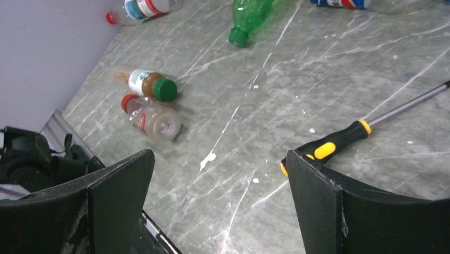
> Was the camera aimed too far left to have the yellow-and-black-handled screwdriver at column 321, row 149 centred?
Yes.
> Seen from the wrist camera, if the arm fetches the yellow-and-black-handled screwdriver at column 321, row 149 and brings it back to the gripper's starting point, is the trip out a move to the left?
No.
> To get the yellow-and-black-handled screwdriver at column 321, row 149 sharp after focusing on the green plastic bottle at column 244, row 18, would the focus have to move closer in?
Yes.
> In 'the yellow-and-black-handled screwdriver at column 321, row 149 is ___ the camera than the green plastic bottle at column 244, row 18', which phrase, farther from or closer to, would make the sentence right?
Closer to.
